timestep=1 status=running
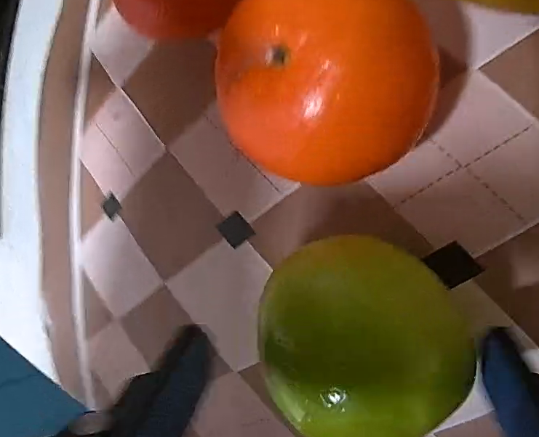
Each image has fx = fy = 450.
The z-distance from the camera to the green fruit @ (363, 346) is 9.6 centimetres.
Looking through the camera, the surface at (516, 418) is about 8.0 centimetres away.
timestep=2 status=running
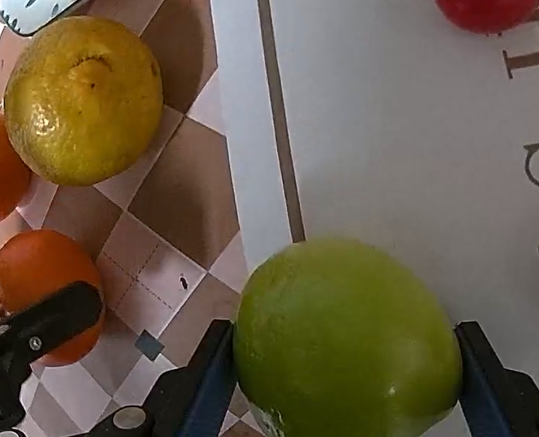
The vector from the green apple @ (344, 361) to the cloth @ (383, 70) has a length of 8.6 centimetres.
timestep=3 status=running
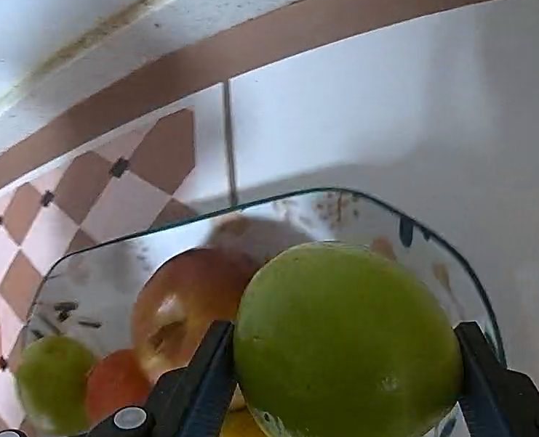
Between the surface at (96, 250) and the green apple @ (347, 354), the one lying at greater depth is the surface at (96, 250).
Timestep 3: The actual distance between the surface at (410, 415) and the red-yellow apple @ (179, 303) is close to 9.3 centimetres.
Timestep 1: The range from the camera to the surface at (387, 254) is 10.8 centimetres.
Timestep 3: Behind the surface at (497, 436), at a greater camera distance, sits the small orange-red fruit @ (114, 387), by 10.5 centimetres.
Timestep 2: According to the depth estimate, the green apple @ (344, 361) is 8.9 centimetres from the camera.
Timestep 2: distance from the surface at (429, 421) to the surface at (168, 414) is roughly 5.7 centimetres
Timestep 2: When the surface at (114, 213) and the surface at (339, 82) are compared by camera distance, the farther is the surface at (114, 213).
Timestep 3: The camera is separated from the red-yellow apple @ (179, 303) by 15.6 centimetres.
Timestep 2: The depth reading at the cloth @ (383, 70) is 12.8 centimetres.
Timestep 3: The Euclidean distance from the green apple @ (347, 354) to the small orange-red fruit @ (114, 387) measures 12.8 centimetres.
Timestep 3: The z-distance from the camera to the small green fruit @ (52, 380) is 20.6 centimetres.
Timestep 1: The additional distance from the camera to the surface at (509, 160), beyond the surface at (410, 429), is 2.2 centimetres.
